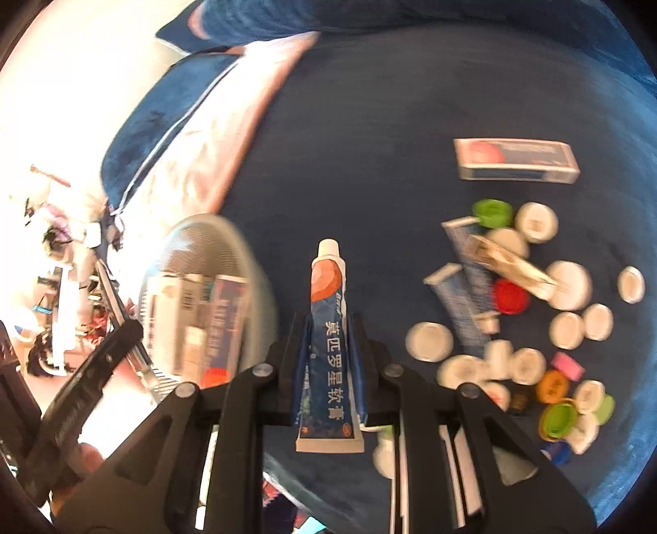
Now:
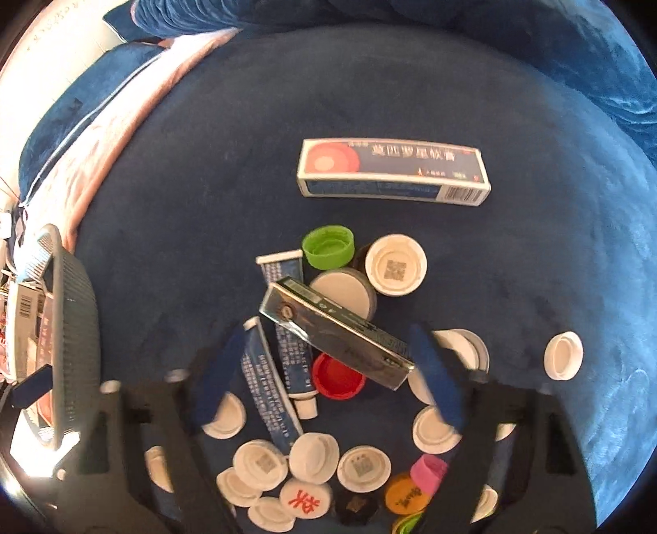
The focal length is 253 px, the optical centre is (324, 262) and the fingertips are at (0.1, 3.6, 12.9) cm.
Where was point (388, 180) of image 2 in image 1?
[519, 168]
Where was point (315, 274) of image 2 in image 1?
[485, 231]
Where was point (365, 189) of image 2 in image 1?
[504, 174]
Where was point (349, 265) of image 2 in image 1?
[505, 224]
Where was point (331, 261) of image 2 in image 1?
[496, 221]
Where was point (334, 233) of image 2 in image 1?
[494, 203]
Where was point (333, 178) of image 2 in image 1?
[489, 167]
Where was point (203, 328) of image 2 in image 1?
[403, 280]
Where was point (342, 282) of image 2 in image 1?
[505, 235]
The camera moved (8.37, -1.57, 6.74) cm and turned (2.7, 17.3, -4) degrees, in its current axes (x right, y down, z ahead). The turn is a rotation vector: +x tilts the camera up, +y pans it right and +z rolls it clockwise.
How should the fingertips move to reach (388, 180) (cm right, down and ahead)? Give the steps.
Match in image 1: (519, 168)
Lens distortion: too large to triangulate
Depth: about 14.8 cm
Right of the camera: about 3.9 cm
Down from the camera: about -5.0 cm
From the fingertips = (right, down, depth) - fingertips = (3.9, -5.0, 14.8) - (0.1, 3.6, 12.9) = (3.8, -8.6, 1.9) cm
Would closing now pinch that exact spot? no
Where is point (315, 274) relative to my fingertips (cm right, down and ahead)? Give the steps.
Match in image 1: (485, 231)
Lens distortion: too large to triangulate
Depth: about 15.4 cm
Right of the camera = (x - centre x) * depth / focal length = (315 - 324) * 15.4 / 253 = -0.5 cm
Down from the camera = (y - centre y) * depth / focal length = (274 - 262) * 15.4 / 253 = 0.7 cm
From the fingertips = (right, down, depth) - fingertips = (-0.5, 0.7, 15.4) - (0.1, 3.6, 12.9) = (-0.6, -2.9, 2.5) cm
Would closing now pinch that exact spot? no
